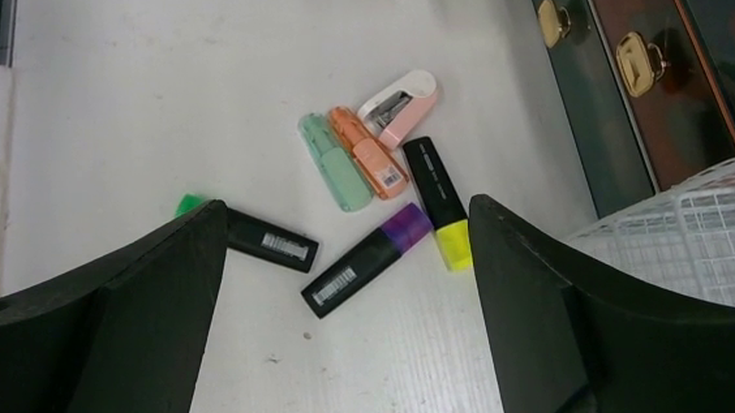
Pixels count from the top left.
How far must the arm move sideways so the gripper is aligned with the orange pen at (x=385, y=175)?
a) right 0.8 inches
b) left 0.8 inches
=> a)
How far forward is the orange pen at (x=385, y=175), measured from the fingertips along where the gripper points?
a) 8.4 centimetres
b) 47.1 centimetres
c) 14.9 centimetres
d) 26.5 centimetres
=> c)
